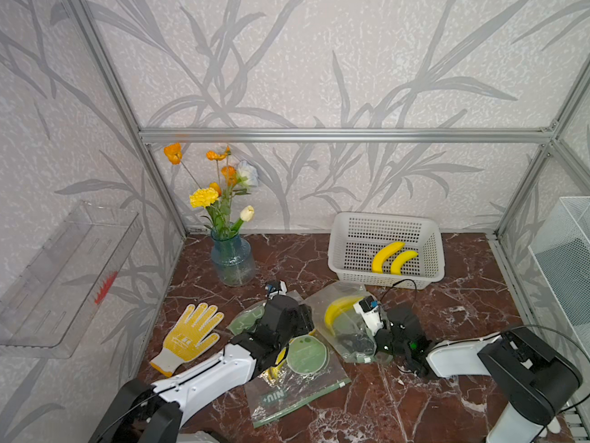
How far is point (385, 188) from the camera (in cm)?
114.5
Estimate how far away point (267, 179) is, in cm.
110.3
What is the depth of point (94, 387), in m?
0.81
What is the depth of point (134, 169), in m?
0.98
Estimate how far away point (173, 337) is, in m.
0.96
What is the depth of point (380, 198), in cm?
116.8
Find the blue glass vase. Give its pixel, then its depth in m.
(232, 259), 1.000 m
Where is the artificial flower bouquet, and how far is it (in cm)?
(216, 199), 88.0 cm
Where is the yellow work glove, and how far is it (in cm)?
(192, 335), 95.8 cm
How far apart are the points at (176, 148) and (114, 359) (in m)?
0.59
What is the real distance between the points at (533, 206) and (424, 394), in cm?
71.3
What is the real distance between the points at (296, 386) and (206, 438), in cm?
28.9
